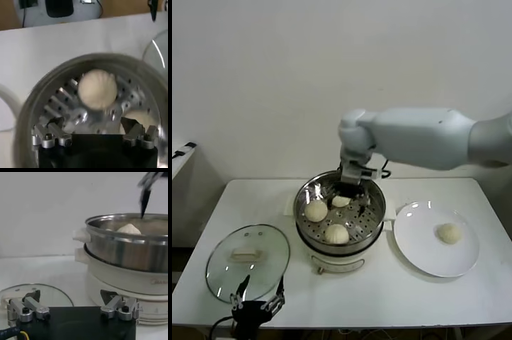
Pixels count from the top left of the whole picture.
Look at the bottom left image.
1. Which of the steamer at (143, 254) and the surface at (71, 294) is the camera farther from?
surface at (71, 294)
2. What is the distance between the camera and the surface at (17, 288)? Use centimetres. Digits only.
47.5
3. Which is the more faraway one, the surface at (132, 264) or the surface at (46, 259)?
surface at (46, 259)
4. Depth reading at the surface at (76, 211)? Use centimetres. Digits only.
67.3
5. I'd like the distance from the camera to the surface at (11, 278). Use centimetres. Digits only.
53.7
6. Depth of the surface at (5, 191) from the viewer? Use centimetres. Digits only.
59.6
